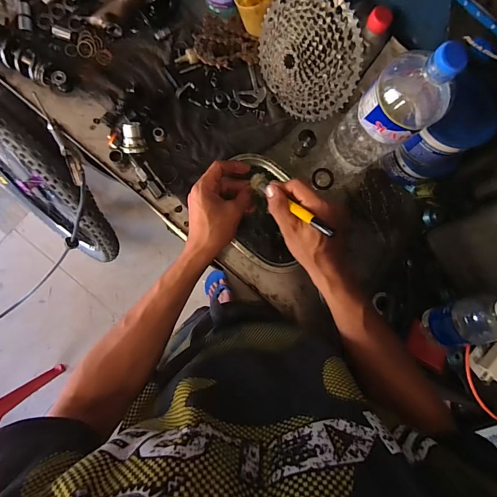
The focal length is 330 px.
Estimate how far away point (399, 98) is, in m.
0.411
